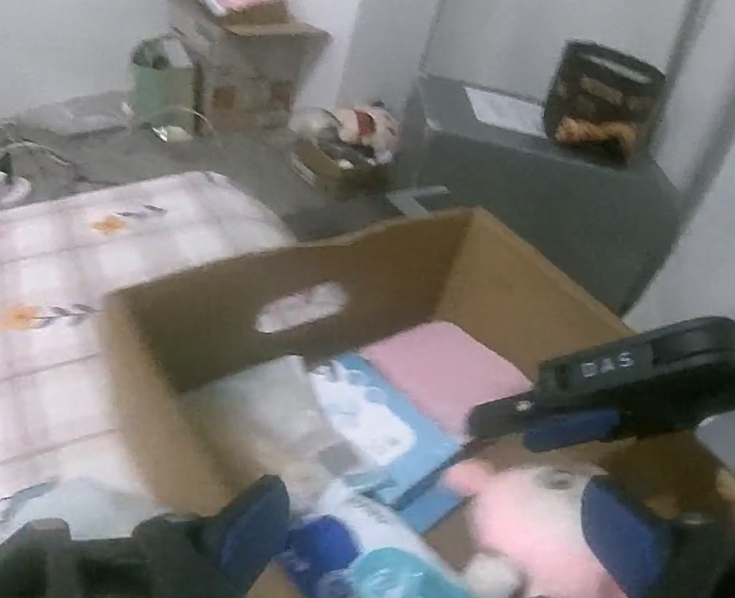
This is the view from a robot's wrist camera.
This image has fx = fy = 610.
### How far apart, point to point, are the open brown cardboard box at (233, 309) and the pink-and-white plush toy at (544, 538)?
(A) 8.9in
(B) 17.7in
(A) 8.9in

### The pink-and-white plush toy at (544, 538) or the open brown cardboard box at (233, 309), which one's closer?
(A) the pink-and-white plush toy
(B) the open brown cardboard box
(A) the pink-and-white plush toy

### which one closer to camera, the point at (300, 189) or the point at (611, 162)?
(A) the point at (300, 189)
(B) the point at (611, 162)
(B) the point at (611, 162)

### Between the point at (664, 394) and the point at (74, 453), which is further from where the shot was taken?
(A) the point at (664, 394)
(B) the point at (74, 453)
(B) the point at (74, 453)

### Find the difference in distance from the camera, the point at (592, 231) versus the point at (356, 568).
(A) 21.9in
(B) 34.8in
(B) 34.8in

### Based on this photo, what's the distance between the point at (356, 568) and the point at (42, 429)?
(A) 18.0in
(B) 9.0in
(B) 9.0in

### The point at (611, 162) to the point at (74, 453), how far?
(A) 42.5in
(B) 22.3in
(A) 42.5in

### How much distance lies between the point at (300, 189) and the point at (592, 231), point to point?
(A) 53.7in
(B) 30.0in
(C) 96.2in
(B) 30.0in

